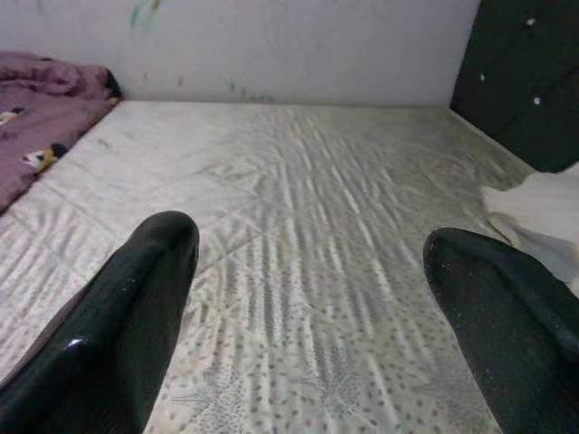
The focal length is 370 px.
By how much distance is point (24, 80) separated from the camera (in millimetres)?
1166

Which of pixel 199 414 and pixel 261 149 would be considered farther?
pixel 261 149

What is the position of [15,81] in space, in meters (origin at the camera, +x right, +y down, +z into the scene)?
(-0.879, -0.425, 1.165)

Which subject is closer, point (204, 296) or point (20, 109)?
point (204, 296)

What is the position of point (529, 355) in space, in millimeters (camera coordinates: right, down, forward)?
(42, 25, 65)

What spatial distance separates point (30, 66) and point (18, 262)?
849mm

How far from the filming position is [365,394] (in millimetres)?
459

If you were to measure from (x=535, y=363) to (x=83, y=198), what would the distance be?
874mm

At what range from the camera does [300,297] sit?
0.59m

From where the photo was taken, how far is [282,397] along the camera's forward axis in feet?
1.48

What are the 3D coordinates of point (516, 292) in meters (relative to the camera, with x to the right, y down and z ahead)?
(0.042, 0.014, 0.068)

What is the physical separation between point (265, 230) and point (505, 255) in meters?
0.66

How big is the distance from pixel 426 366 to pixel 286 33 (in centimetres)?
113.8

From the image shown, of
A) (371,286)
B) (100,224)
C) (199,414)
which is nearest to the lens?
(199,414)

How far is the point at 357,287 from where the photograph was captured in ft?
2.01

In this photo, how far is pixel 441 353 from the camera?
515mm

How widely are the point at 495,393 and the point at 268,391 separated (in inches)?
16.82

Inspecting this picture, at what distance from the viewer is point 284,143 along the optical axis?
1078 mm

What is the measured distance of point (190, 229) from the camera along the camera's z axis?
98 mm

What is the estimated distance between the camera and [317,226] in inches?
29.42

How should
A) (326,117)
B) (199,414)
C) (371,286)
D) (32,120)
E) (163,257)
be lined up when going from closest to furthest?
(163,257)
(199,414)
(371,286)
(32,120)
(326,117)

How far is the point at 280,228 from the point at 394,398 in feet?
1.23
